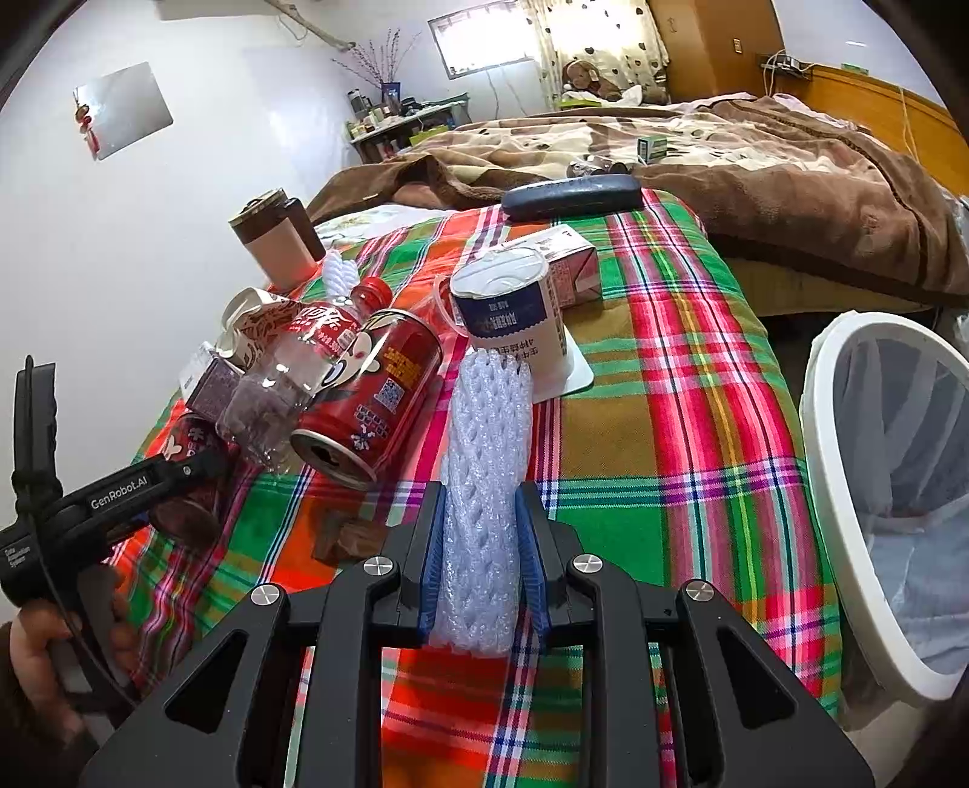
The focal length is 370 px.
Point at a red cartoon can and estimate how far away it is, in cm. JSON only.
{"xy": [355, 425], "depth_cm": 15.2}
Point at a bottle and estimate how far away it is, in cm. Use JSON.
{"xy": [267, 403], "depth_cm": 17.6}
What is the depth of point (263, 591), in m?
0.062
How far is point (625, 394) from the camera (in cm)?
16.7
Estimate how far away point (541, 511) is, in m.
0.097
